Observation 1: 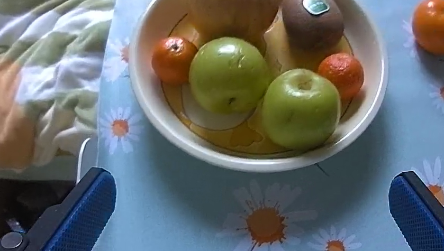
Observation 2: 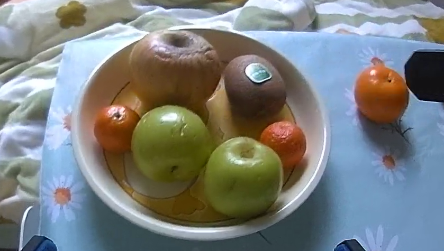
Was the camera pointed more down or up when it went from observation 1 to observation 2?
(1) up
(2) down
(1)

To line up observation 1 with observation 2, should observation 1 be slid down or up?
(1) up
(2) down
(2)

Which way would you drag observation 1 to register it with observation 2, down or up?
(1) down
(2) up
(1)

